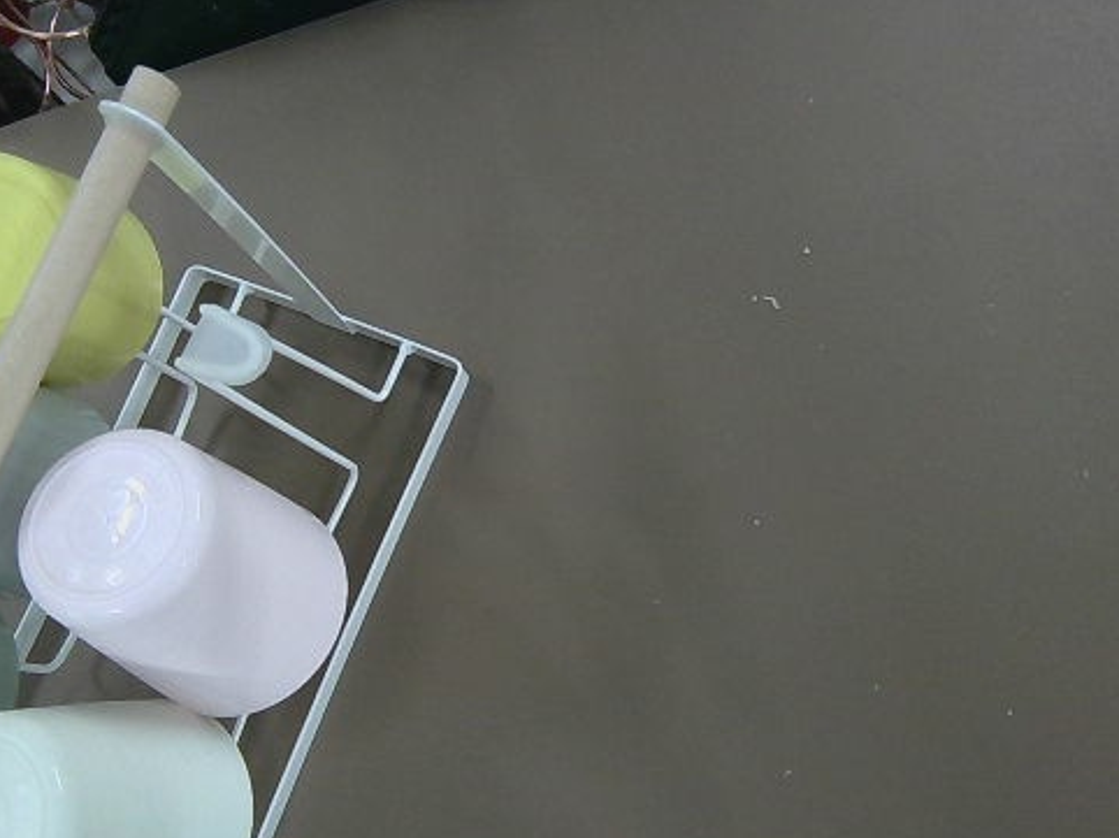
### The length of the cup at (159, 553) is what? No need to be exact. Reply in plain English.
About 0.10 meters, I think.

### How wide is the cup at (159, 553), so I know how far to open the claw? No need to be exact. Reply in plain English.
It's about 0.06 meters across.

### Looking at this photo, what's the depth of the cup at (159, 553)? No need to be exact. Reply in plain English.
Estimated at 0.28 meters.

